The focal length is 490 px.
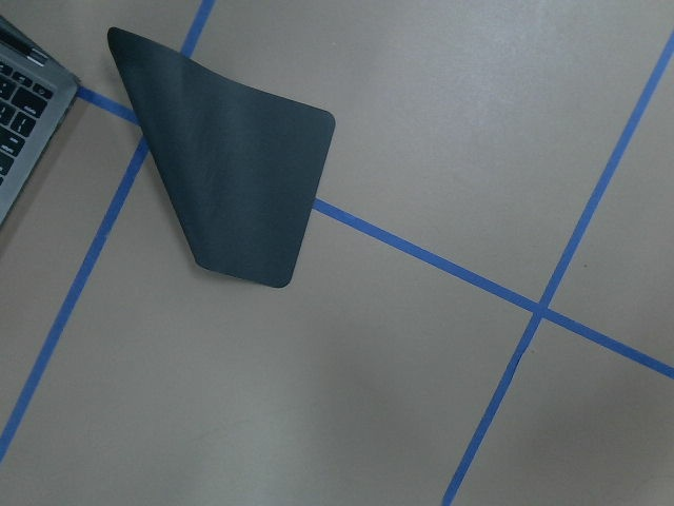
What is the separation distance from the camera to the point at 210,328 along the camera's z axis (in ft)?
1.45

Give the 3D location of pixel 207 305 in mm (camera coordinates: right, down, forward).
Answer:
(-117, 49, 440)

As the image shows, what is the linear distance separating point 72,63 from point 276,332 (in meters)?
0.29

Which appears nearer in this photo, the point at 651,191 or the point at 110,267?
the point at 110,267

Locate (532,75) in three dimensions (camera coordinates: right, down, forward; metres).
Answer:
(0.180, -0.162, 0.448)

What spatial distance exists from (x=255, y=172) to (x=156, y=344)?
17.9cm

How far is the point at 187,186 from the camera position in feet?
1.37

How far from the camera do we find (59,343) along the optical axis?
0.43 m

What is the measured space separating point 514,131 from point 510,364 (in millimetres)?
220

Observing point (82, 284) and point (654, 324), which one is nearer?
point (82, 284)

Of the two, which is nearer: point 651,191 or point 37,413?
point 37,413

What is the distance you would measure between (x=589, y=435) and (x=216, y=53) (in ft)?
1.65

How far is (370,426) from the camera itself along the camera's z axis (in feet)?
1.50

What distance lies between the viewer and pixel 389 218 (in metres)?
0.45

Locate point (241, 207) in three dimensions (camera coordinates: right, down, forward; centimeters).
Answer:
(-8.4, -3.9, 42.9)

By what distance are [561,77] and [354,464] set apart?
411 mm

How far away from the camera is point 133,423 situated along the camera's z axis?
1.447 ft

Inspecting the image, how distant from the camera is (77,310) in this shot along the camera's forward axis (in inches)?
16.98

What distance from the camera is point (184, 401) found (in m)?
0.44

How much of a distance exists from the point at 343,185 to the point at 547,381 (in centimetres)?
27.1

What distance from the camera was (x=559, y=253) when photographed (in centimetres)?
46.1
